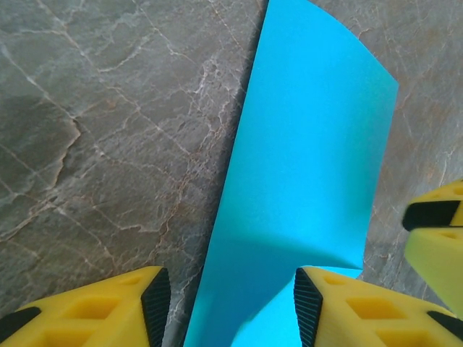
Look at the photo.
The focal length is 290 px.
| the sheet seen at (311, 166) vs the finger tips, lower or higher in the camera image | higher |
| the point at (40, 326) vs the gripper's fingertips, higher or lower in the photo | lower |
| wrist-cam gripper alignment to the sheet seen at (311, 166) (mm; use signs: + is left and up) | (-35, +21) |
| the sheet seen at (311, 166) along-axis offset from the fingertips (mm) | 45 |
